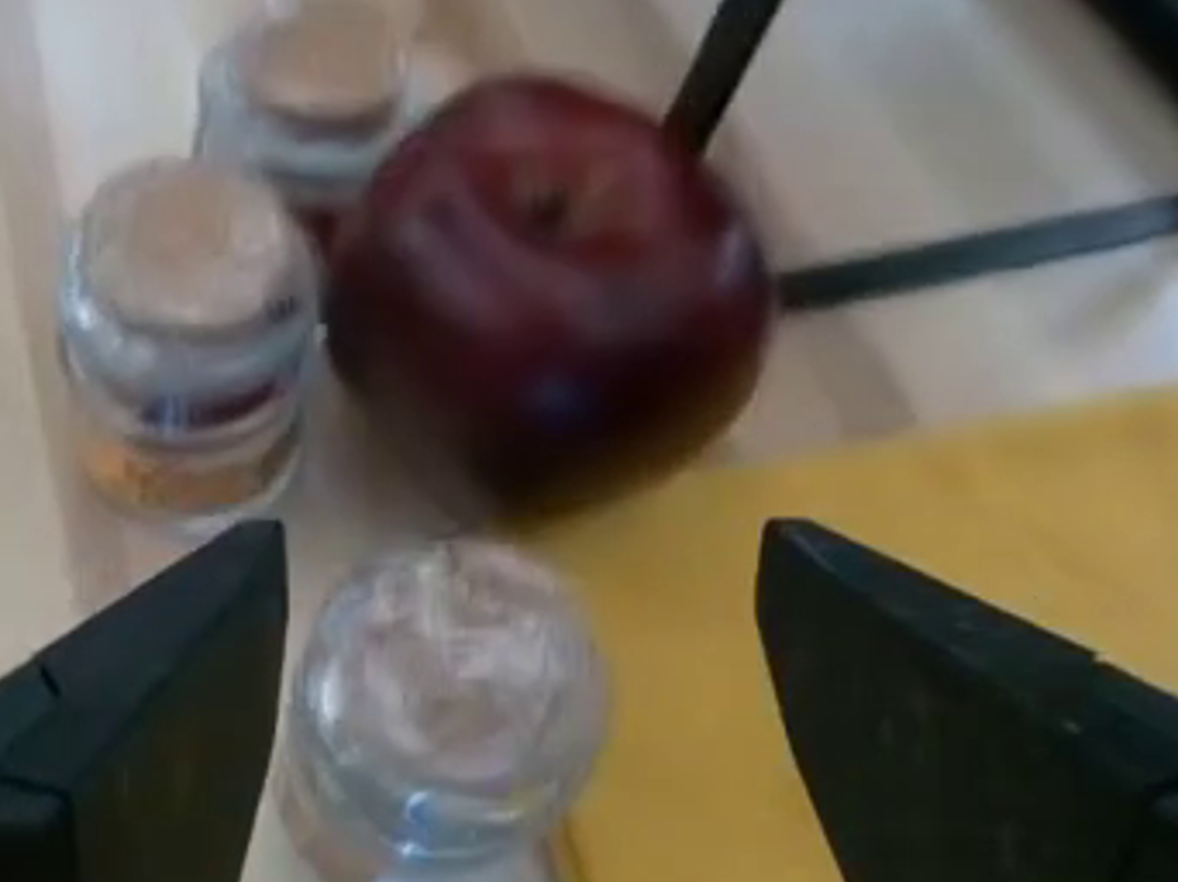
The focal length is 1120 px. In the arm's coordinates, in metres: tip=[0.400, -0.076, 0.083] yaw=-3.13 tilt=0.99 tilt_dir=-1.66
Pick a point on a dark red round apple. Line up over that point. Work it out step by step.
Dark red round apple: at (552, 284)
Going straight down, the gripper lands at: (479, 682)
Error right in the picture ~ 0.009 m
Error up in the picture ~ 0.052 m
Picture right, in the arm's axes = (cos(yaw), sin(yaw)) = (cos(-3.13), sin(-3.13)) = (-1.000, -0.012)
Picture up, in the arm's axes = (-sin(yaw), cos(yaw)) = (0.012, -1.000)
Move = error right * picture right + error up * picture up = 0.009 * (-1.000, -0.012) + 0.052 * (0.012, -1.000) = (-0.008, -0.052) m
Target = tip + move = (0.400, -0.076) + (-0.008, -0.052) = (0.392, -0.128) m
Distance to move = sqrt((-0.008)**2 + (-0.052)**2) = 0.053 m
Lined up before the move (within 0.02 m)? 0.053 >= 0.02, so no
